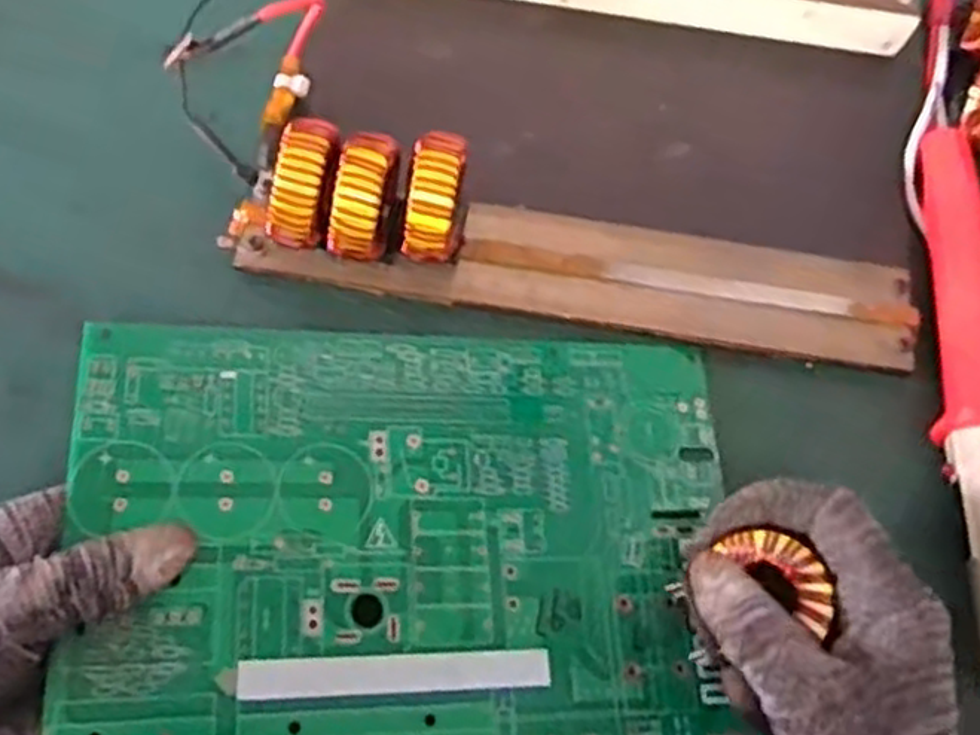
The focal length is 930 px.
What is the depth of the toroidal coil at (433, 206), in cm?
38.9
